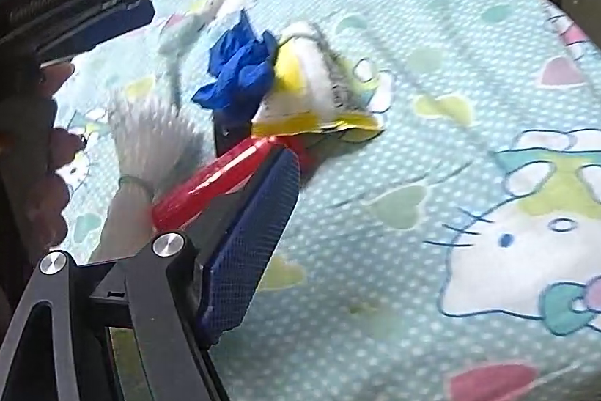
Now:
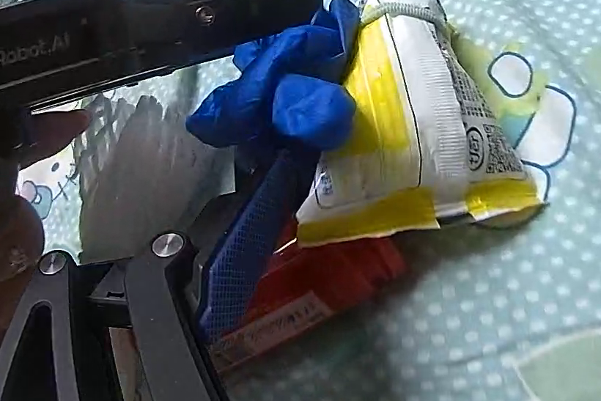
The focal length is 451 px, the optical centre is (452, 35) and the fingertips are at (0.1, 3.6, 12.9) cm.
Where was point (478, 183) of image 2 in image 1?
[341, 114]
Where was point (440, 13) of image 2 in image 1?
[324, 40]
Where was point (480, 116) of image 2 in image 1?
[341, 82]
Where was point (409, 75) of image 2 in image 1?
[303, 61]
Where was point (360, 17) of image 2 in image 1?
[279, 41]
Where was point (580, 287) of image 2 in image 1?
[401, 164]
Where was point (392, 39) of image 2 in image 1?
[295, 47]
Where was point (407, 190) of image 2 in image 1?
[305, 113]
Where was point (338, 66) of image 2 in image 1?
[268, 61]
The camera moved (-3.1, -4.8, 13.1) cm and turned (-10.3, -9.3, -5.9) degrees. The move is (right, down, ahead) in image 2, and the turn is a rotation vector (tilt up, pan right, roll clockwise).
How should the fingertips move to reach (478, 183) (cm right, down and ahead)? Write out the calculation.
Match in image 1: (341, 114)
Lens distortion: small
With the camera's turn undone = (341, 114) rotated by (10.3, 9.3, 5.9) degrees = (414, 23)
Shift in y = 23 − 183 = -160 px
Pixels from centre = 23 − 35 = -12 px
Depth = (focal length × move down − pixels from centre × move ahead) / shift = (451 × (-4.8) − (-12) × 13.1) / (-160) = (-2164.8 − (-157.2)) / (-160) = -2007.6 / (-160) = 12.5 cm
Right of the camera ≈ 0.8 cm
Down from the camera ≈ 4.3 cm
Offset = (right, down, depth) − fingertips = (0.8, 4.3, 12.5) − (0.1, 3.6, 12.9) = (0.7, 0.7, -0.4) cm
Would closing now pinch that exact spot? yes
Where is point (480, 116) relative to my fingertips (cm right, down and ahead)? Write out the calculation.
Match in image 1: (341, 82)
Lens distortion: small
With the camera's turn undone = (341, 82) rotated by (10.3, 9.3, 5.9) degrees = (416, -7)
Shift in y = -7 − 116 = -123 px
Pixels from centre = -7 − 35 = -42 px
Depth = (focal length × move down − pixels from centre × move ahead) / shift = (451 × (-4.8) − (-42) × 13.1) / (-123) = (-2164.8 − (-550.2)) / (-123) = -1614.6 / (-123) = 13.1 cm
Right of the camera = (x − centre x) × depth / focal length = (480 − 452) × 13.1 / 451 = 0.8 cm
Down from the camera = (y − centre y) × depth / focal length = (116 − 35) × 13.1 / 451 = 2.4 cm
Offset = (right, down, depth) − fingertips = (0.8, 2.4, 13.1) − (0.1, 3.6, 12.9) = (0.7, -1.2, 0.2) cm
Would closing now pinch that exact spot? maybe
